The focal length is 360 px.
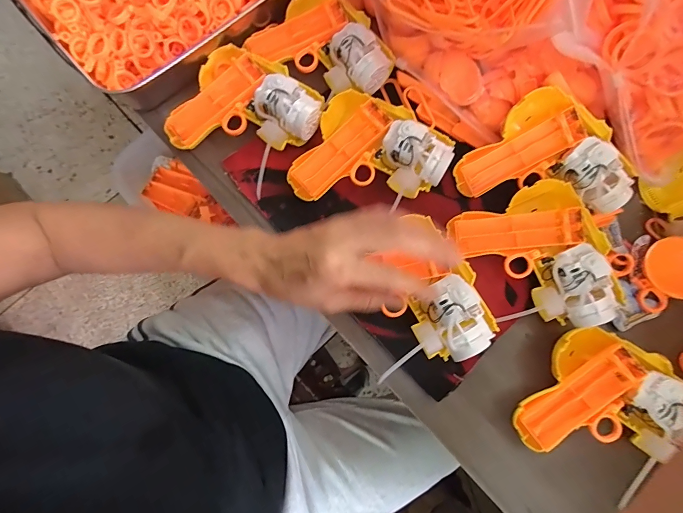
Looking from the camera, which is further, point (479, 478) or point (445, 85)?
point (445, 85)

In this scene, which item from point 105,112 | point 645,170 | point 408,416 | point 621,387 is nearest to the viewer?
point 621,387

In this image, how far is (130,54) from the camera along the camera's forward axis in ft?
1.17

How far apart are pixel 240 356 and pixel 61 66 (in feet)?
4.23

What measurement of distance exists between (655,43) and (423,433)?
465 millimetres

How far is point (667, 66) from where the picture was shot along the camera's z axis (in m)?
0.31

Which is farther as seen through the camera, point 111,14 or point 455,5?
point 111,14

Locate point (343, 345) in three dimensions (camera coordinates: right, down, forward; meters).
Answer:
(0.007, 0.257, 1.039)

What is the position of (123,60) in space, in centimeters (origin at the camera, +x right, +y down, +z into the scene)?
(-21.9, -19.7, 36.0)

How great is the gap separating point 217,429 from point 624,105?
467 mm

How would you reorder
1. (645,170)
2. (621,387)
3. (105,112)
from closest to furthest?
(621,387) → (645,170) → (105,112)

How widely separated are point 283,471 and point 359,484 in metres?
0.10

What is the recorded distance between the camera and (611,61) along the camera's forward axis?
31.8cm

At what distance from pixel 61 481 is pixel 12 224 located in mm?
203

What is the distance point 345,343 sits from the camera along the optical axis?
1.04 metres

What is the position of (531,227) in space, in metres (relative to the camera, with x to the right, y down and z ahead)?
(0.180, -0.027, 0.339)

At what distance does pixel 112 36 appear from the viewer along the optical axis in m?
0.35

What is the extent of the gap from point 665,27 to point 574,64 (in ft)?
0.21

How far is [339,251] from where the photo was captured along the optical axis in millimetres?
246

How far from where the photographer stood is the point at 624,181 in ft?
1.13

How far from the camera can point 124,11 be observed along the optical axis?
35.0cm

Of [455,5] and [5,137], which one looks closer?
[455,5]

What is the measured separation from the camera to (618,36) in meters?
0.32
